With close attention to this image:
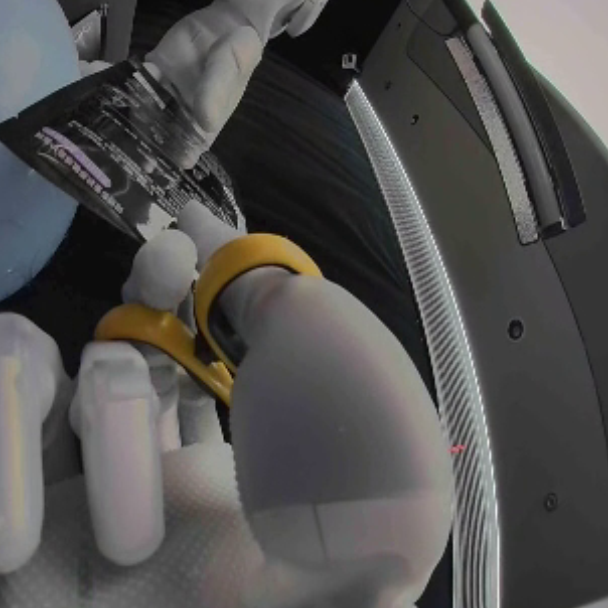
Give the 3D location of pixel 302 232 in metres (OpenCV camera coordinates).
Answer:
(0.001, -0.245, 1.172)

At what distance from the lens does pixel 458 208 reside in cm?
149.7

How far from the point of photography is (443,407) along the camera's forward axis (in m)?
1.328

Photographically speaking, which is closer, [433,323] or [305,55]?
[433,323]

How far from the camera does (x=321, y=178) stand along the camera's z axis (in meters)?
1.503

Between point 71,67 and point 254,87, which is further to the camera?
point 254,87

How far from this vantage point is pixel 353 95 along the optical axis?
101.97 inches

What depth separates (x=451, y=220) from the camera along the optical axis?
1.519 metres

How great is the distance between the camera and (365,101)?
7.869 ft

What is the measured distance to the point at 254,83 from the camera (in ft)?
5.228

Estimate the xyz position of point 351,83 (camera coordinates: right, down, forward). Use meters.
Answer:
(0.616, -1.882, 2.645)

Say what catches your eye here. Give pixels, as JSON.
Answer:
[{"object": "yellow handles", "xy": [204, 307]}, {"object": "packet", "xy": [121, 154]}]

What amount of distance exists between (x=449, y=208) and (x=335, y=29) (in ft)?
6.210

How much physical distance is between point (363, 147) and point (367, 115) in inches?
12.86

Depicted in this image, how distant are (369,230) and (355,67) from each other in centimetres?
184.6

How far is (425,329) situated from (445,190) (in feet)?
2.266

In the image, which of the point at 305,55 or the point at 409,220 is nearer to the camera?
the point at 409,220

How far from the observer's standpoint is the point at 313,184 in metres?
1.413
